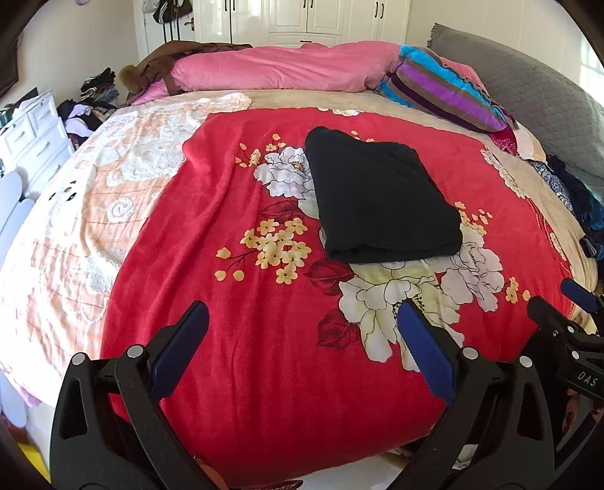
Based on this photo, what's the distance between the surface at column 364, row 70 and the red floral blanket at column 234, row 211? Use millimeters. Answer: The straight-line distance between the surface at column 364, row 70 and the red floral blanket at column 234, row 211 is 783mm.
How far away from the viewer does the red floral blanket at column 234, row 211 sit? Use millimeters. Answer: From the viewpoint of this photo, the red floral blanket at column 234, row 211 is 314mm away.
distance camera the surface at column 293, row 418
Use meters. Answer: The distance from the camera to the surface at column 293, row 418 is 0.162m.
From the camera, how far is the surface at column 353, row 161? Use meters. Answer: Seen from the camera, the surface at column 353, row 161 lies at a depth of 0.304m.
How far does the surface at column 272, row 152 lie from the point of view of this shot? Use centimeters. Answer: The depth of the surface at column 272, row 152 is 42.5cm.
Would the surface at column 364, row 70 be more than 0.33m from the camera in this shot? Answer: yes
